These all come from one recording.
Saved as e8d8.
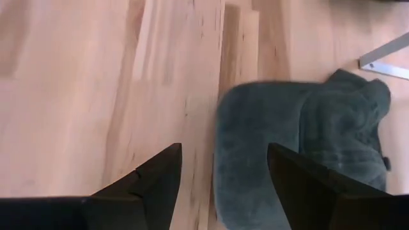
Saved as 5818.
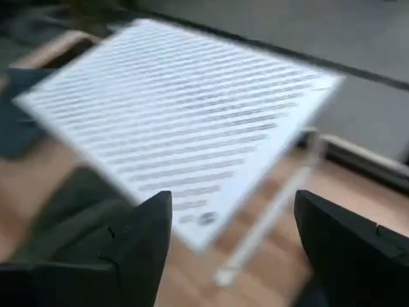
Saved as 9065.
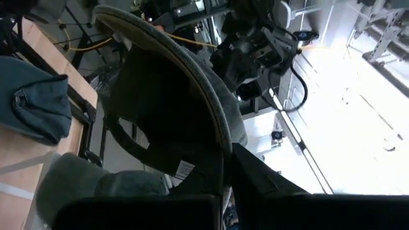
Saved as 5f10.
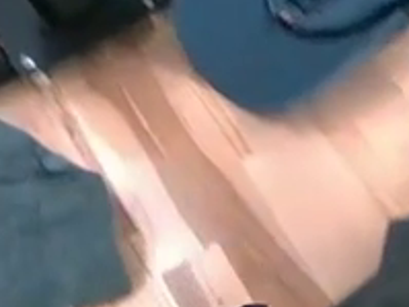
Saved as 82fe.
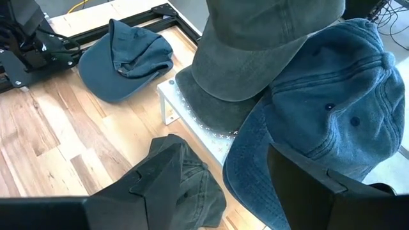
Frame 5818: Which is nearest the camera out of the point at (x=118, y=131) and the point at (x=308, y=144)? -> The point at (x=118, y=131)
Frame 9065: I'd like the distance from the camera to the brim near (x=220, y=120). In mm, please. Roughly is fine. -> 95 mm
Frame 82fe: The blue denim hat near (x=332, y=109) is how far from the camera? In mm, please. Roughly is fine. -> 213 mm
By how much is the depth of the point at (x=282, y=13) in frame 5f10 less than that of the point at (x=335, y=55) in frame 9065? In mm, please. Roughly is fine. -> 2526 mm
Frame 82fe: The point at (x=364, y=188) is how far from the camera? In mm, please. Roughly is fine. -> 61 mm
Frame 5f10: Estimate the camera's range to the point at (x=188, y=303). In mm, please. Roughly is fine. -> 453 mm
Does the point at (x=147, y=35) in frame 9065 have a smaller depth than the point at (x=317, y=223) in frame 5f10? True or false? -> True
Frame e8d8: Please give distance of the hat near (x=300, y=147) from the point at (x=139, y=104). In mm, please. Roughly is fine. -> 149 mm
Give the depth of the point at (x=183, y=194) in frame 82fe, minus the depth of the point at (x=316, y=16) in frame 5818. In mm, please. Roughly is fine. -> -1791 mm
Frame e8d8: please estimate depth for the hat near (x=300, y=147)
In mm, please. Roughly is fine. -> 175 mm
